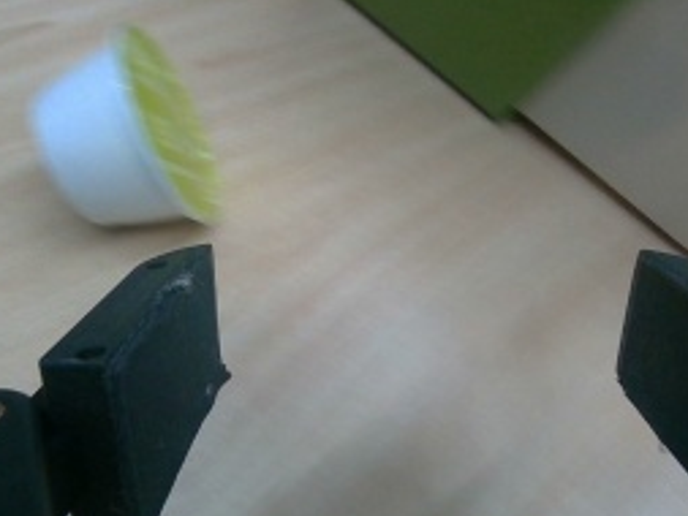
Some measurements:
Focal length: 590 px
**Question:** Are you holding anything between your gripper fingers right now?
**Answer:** No, there is nothing held between my gripper fingers.

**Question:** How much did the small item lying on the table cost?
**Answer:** Can't tell from the photo.

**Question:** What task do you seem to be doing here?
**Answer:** I seem to be moving my open gripper over a table, perhaps to pick up a small capsule.

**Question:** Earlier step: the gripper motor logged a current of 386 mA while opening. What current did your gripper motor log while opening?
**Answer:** My gripper motor logged 386 mA while opening.

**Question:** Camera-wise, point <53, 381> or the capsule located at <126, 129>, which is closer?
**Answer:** Point <53, 381>.

